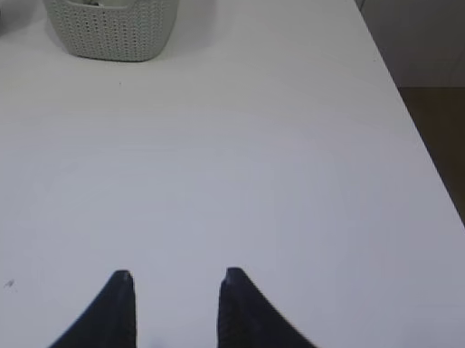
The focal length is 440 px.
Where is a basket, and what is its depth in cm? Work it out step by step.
Pixel: (106, 24)
Edges: (52, 25), (172, 25)
Apparent span = 172 - 52 = 120 px
Real span ≈ 13.7 cm
Depth = focal length * real span / apparent span = 440 * 13.7 / 120 = 50.2 cm
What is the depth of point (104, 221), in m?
0.394
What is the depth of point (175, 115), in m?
0.481
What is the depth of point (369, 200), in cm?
41.1
